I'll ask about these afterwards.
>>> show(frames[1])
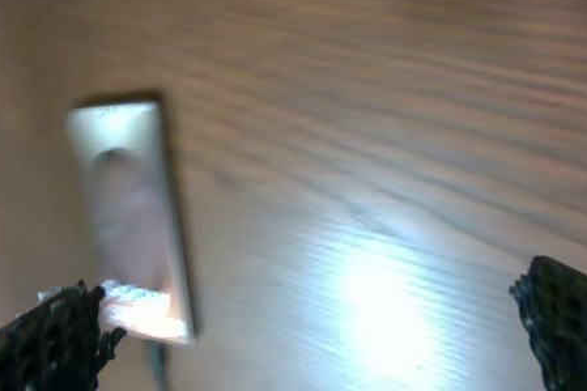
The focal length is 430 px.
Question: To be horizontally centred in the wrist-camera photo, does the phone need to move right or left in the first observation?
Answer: right

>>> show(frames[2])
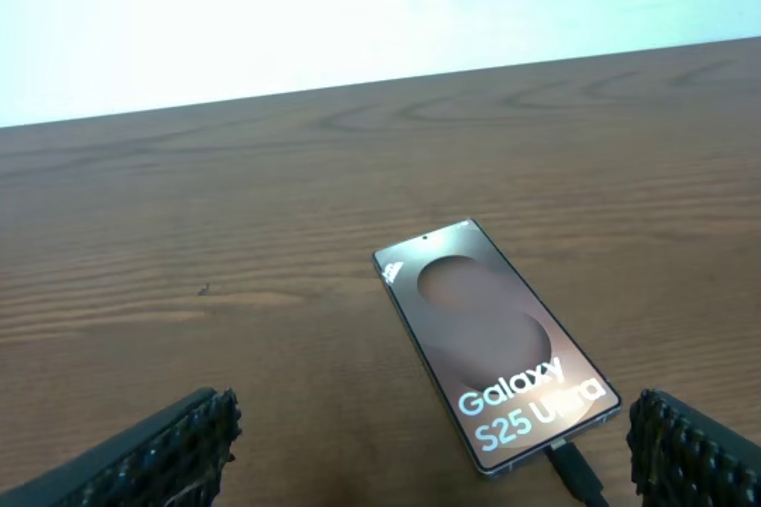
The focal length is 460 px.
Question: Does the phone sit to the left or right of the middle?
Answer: right

